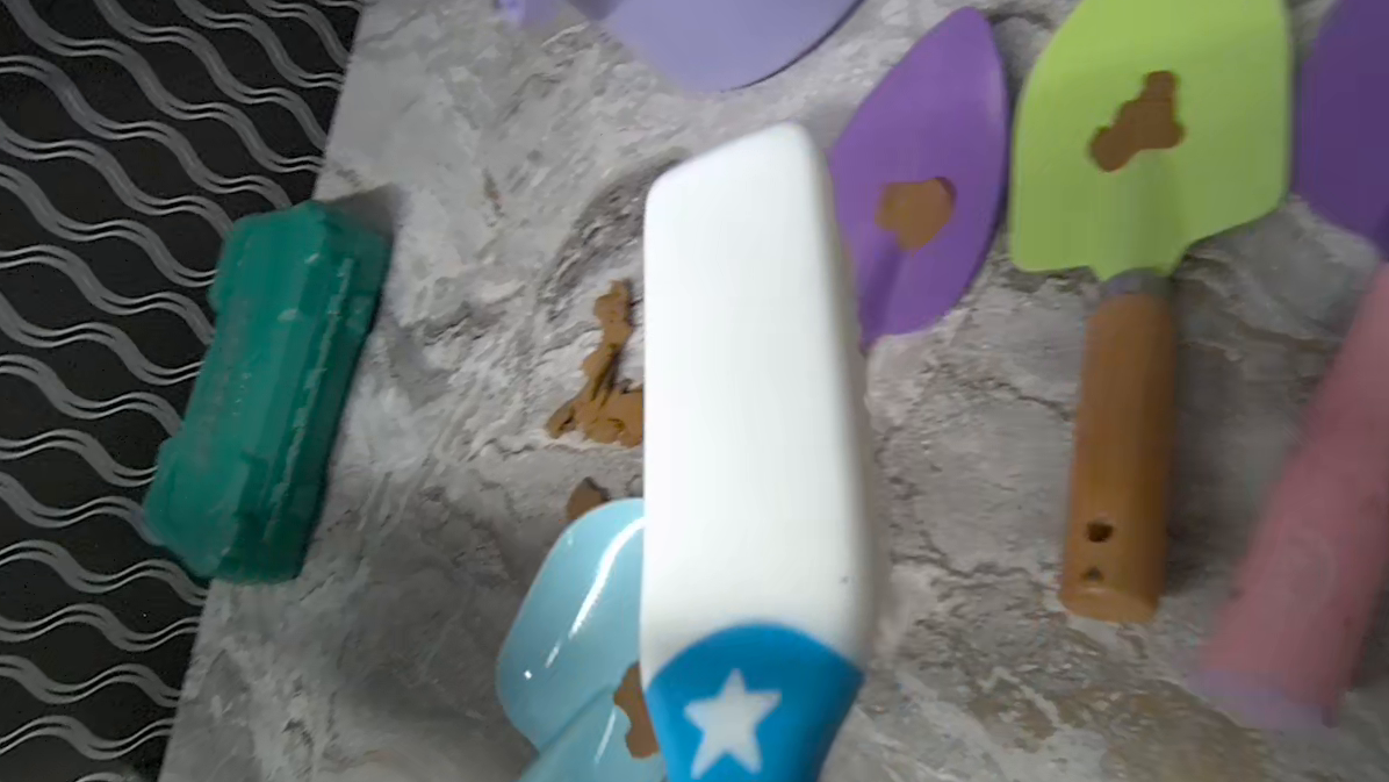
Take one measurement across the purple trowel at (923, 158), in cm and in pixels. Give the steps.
Actual size ~ 8.8 cm
Endpoints: (907, 54), (947, 311)
Size in the image = sqrt((947 - 907)**2 + (311 - 54)**2) = 260 px
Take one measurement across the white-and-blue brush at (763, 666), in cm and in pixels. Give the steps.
Actual size ~ 2.9 cm
Endpoints: (640, 664), (862, 669)
Size in the image = sqrt((862 - 640)**2 + (669 - 664)**2) = 222 px
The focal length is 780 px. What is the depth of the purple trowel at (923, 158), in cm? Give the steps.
Distance from the camera = focal length * actual size / size in the image = 780 * 8.8 / 260 = 26.4 cm
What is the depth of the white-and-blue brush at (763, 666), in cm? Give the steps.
Distance from the camera = focal length * actual size / size in the image = 780 * 2.9 / 222 = 10.2 cm
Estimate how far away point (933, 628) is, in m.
0.25
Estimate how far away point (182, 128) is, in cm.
65.3
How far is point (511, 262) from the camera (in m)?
0.45
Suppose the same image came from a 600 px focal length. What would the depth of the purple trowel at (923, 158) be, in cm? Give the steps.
Distance from the camera = focal length * actual size / size in the image = 600 * 8.8 / 260 = 20.3 cm
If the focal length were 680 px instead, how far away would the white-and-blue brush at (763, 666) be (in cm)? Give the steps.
Distance from the camera = focal length * actual size / size in the image = 680 * 2.9 / 222 = 8.9 cm
